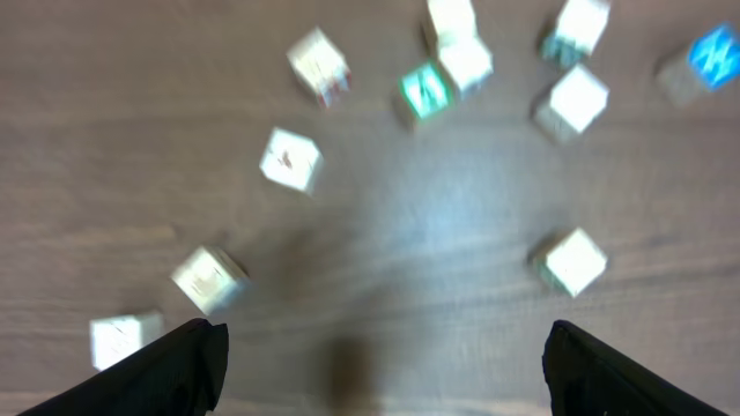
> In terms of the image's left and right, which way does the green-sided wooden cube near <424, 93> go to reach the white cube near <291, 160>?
left
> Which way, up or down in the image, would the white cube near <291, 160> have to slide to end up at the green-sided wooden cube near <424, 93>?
up
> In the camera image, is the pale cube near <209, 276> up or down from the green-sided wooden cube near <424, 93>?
down
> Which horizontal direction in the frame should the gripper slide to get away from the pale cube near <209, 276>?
right
